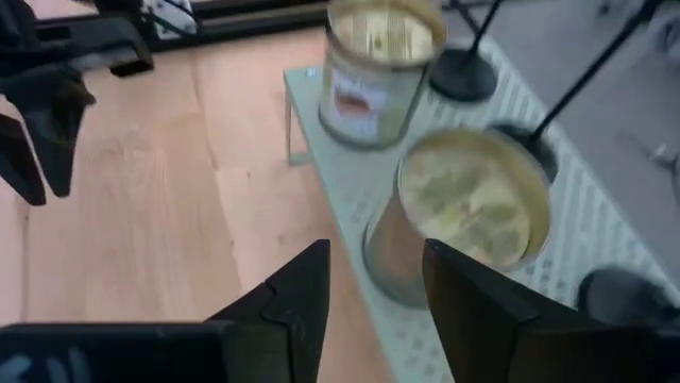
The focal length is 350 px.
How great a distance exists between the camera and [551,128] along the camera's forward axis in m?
0.289

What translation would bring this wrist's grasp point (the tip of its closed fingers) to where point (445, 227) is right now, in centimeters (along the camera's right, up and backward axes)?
(3.7, 0.4, -4.8)

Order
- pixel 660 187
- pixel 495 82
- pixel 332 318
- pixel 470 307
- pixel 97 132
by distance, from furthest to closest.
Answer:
1. pixel 660 187
2. pixel 97 132
3. pixel 332 318
4. pixel 495 82
5. pixel 470 307

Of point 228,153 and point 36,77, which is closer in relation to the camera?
point 36,77

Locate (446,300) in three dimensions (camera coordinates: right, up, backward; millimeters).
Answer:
(26, -27, -86)

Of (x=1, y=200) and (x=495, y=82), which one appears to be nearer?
(x=495, y=82)

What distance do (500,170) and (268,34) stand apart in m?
0.439

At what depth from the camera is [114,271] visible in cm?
32.9

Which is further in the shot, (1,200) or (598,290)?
(1,200)

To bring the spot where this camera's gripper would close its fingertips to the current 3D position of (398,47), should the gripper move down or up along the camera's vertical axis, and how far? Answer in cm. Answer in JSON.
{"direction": "up", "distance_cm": 10.2}

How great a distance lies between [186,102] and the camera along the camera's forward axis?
42.8cm

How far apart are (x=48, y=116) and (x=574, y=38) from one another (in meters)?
2.464

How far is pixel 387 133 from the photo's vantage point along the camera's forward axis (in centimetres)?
24.4

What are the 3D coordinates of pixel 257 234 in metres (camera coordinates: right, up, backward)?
(-0.087, -0.042, -0.361)

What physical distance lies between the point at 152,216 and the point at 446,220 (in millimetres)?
316

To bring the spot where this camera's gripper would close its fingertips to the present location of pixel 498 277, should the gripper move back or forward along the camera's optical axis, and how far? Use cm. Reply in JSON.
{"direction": "back", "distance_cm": 3.2}

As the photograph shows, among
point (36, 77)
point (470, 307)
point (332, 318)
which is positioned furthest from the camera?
point (332, 318)

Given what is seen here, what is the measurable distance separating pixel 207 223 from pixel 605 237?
0.349 m

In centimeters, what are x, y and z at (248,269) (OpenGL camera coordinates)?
(-9.3, -7.5, -34.3)

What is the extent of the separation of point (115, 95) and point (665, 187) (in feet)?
6.768

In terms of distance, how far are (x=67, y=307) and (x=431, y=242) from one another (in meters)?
0.356

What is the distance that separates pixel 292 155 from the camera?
1.337ft

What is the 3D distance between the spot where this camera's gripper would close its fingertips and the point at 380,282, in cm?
11.0

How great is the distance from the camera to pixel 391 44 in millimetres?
197

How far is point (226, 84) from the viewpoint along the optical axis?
1.469ft

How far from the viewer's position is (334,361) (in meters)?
0.313

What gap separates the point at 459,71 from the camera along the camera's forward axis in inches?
11.93
